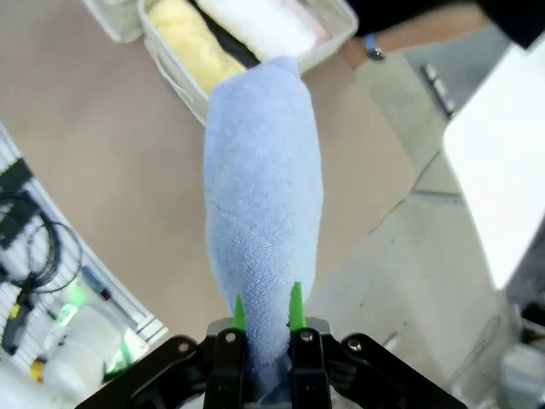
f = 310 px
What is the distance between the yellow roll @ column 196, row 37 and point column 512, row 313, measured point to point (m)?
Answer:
3.487 metres
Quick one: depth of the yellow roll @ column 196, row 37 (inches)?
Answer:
15.4 inches
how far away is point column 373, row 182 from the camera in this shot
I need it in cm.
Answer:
60.7 centimetres
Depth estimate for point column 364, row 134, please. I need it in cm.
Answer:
59.1 centimetres
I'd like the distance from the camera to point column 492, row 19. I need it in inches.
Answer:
13.9 inches
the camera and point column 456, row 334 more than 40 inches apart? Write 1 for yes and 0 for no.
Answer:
1
